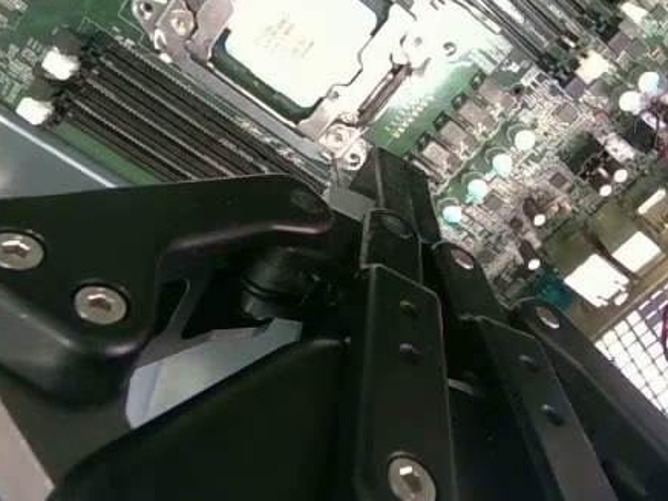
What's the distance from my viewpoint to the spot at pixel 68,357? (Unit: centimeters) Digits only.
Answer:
6.7
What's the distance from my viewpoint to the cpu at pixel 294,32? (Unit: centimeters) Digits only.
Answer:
21.0
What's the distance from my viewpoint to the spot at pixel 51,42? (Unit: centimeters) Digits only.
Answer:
21.9
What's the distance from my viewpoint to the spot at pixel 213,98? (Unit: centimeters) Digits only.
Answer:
23.0
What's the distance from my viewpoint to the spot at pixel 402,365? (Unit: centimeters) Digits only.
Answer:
8.0
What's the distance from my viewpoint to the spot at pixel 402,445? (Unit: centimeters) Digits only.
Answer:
6.8
